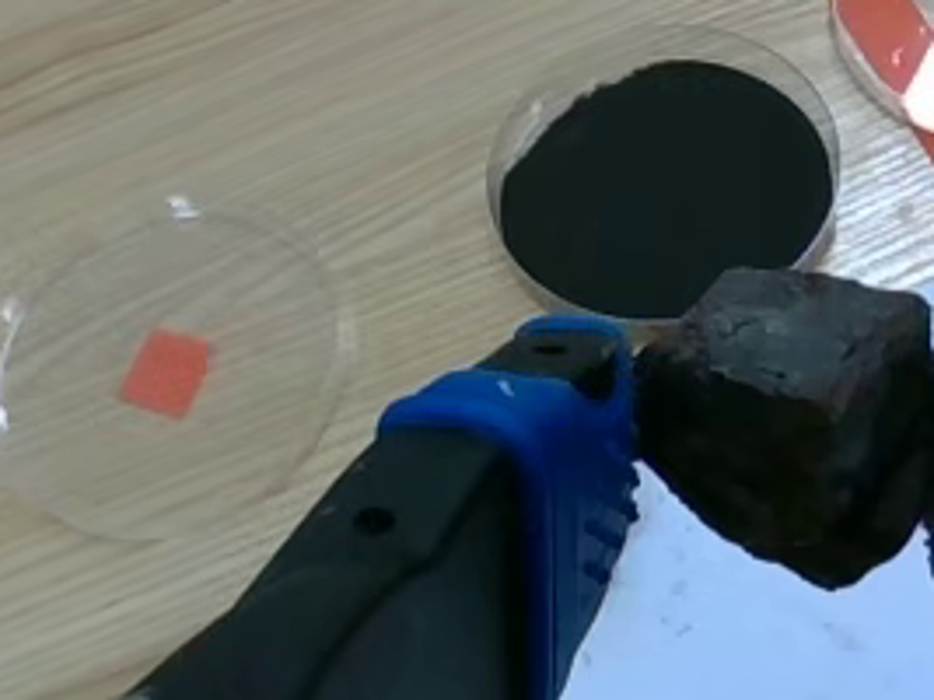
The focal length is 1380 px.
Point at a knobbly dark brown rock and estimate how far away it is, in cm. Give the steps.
Location: (788, 390)
Endpoints: (785, 274), (785, 565)
Apparent size = 565 - 274 = 291 px
True size ≈ 3.2 cm
Depth = focal length × true size / apparent size = 1380 × 3.2 / 291 = 15.2 cm
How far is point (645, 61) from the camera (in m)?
0.37
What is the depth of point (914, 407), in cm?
14.8
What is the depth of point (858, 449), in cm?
14.3
